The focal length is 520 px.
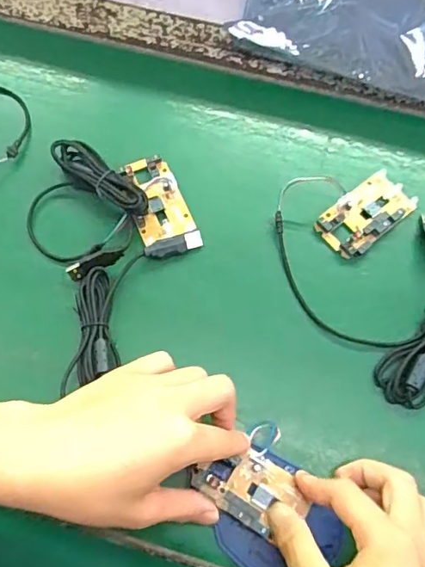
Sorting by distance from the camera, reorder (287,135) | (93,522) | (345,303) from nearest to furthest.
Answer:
1. (93,522)
2. (345,303)
3. (287,135)

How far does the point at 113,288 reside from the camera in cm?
40.7

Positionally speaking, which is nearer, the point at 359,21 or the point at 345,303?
the point at 345,303

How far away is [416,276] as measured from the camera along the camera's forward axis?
1.416ft

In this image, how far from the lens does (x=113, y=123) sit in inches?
18.71

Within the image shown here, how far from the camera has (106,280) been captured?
0.405 meters

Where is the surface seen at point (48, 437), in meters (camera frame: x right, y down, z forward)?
(-0.090, 0.084, 0.279)

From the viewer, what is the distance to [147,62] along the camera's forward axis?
0.501 meters

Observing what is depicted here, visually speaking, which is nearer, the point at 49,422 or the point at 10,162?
the point at 49,422

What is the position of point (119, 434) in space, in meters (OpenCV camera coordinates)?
(-0.052, 0.084, 0.284)

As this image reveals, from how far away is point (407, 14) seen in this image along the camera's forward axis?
50.0 cm

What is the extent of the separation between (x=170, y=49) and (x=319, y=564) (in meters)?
0.450

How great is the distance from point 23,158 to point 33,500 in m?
0.304

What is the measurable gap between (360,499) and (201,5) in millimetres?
477

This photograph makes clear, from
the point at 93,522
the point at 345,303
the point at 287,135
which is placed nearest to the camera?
the point at 93,522

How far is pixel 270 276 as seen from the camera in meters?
0.425

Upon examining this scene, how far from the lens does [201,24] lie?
51.7cm

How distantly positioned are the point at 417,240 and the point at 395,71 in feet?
0.560

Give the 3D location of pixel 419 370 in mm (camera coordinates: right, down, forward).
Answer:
(148, 63, 384)

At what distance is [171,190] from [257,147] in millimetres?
92

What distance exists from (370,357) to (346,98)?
0.248m

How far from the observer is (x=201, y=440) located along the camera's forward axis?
0.970ft

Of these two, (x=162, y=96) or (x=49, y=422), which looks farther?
(x=162, y=96)
